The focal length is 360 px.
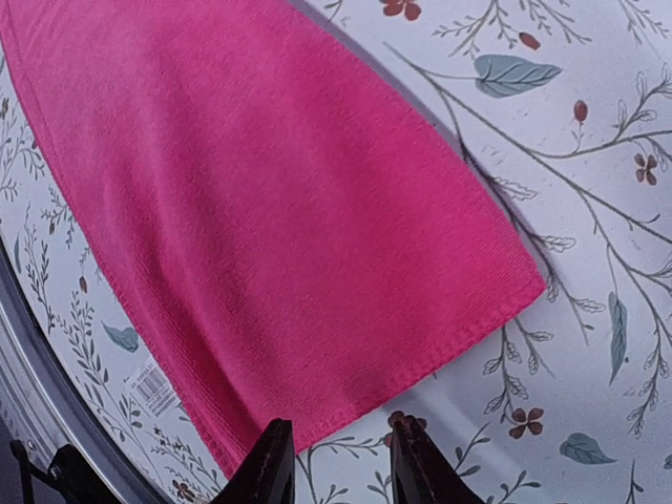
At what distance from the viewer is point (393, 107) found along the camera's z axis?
0.108 m

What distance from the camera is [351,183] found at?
11.4cm

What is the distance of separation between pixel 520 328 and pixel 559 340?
1.6cm

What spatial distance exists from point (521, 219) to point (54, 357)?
0.967ft

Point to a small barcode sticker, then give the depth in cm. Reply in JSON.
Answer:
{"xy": [155, 391], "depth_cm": 14.8}

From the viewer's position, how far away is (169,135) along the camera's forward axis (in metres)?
0.129

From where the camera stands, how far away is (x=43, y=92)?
6.33 inches

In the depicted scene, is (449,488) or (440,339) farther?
(440,339)

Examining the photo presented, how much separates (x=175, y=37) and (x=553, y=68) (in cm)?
15.3

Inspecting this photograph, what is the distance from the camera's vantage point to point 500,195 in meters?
0.108

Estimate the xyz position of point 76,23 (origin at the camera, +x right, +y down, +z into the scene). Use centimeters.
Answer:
(-16.5, -14.3, 15.2)

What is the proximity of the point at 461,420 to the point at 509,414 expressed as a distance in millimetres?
18

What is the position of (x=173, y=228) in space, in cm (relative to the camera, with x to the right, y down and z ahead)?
(-6.4, -0.8, 12.9)

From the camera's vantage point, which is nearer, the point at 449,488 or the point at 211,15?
the point at 449,488

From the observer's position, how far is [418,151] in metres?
0.107

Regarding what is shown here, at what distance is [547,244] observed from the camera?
0.343ft

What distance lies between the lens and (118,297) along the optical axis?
0.142 m
